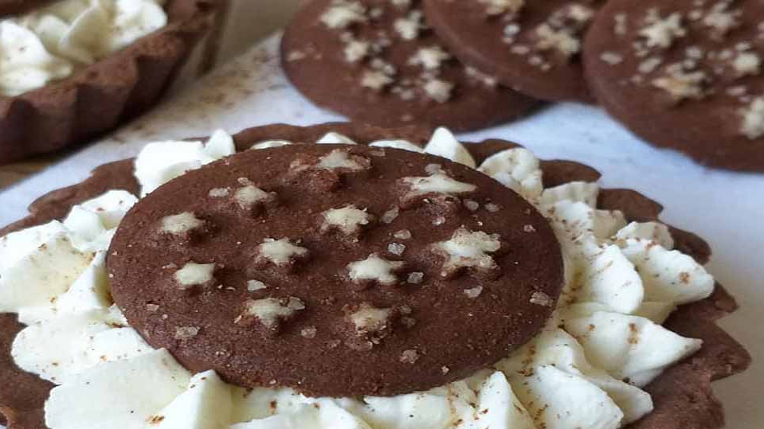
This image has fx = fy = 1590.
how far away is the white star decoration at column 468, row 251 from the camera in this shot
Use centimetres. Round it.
Approx. 22 centimetres.
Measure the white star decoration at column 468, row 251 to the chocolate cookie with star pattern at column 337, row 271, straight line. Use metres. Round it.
Approx. 0.02 metres.
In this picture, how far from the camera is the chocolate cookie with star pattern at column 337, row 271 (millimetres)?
Approx. 221 millimetres.
